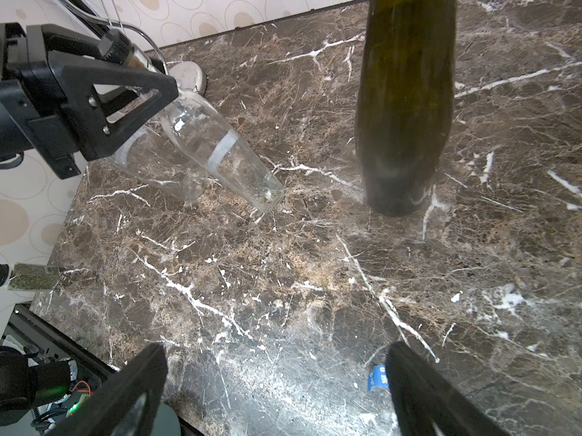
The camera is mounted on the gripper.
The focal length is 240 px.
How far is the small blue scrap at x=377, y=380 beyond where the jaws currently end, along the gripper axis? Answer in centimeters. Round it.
The gripper's remaining advance to be level with the small blue scrap at x=377, y=380 is 11 cm.

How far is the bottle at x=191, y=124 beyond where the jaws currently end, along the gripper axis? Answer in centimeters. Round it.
The gripper's remaining advance to be level with the bottle at x=191, y=124 is 18 cm.

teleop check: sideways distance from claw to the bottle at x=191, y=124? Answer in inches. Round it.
I need to move sideways to line up with the bottle at x=191, y=124, and the move is 3 in left.

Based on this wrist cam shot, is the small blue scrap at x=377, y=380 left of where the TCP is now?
No.

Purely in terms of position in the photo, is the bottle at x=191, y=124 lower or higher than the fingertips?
The bottle at x=191, y=124 is higher in the photo.

